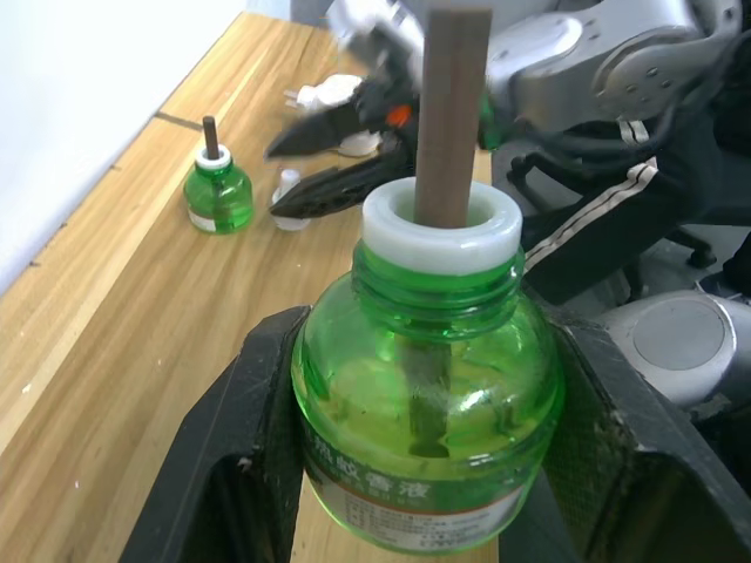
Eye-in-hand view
A bar sliding in from the right side of the image would reach which one last, the small white cap seen at (x=475, y=249) or the green liquid bottle seen at (x=217, y=190)?
=> the green liquid bottle
Which side of the small white cap seen at (x=475, y=249) is the green liquid bottle seen at (x=217, y=190) not on, right or left?
=> right
Is it false that the green liquid bottle seen at (x=217, y=190) is closer to the camera than the small white cap seen at (x=475, y=249)?
=> yes
